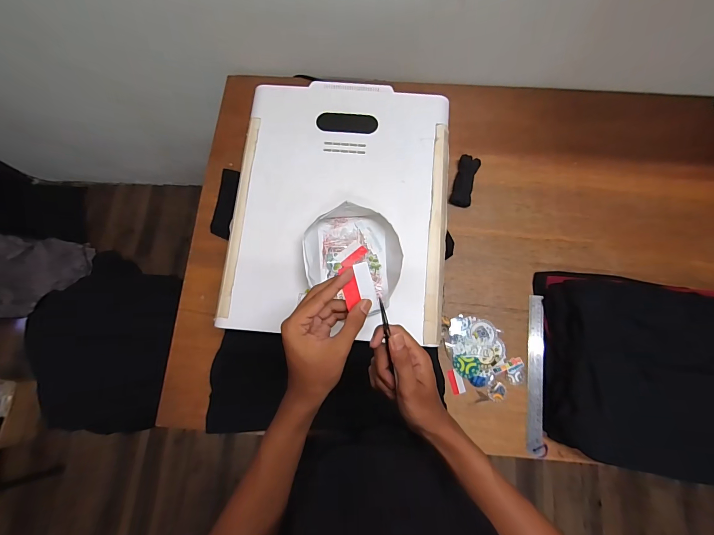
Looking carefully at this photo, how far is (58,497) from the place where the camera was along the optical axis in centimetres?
136.6

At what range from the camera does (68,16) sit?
1420 mm

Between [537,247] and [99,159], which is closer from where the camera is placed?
[537,247]

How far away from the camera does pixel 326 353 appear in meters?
0.355

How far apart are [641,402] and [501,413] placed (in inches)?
10.62

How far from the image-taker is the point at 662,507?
1312 mm

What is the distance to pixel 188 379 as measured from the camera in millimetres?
705

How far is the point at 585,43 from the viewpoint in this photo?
0.802m

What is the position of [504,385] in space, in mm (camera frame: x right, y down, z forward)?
(315, 253, 702)

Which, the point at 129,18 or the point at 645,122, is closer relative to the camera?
the point at 645,122

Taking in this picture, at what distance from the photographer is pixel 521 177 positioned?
2.619ft

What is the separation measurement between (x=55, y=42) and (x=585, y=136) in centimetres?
210.4

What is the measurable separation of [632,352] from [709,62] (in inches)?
28.37

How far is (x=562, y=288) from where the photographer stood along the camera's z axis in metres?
0.691

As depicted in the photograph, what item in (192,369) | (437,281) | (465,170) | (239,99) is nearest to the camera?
(437,281)

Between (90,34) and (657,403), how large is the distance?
2396 millimetres

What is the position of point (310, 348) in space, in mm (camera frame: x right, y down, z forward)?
(-50, 87, 355)

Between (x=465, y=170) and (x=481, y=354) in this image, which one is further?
(x=465, y=170)

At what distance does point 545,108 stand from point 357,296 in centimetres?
83.0

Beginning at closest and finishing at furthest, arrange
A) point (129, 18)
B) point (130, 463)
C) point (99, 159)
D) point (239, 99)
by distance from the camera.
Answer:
point (239, 99) < point (130, 463) < point (129, 18) < point (99, 159)

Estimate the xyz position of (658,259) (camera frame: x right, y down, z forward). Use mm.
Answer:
(675, -19, 737)

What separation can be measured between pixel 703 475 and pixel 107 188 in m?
2.416

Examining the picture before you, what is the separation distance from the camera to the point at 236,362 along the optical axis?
2.184ft
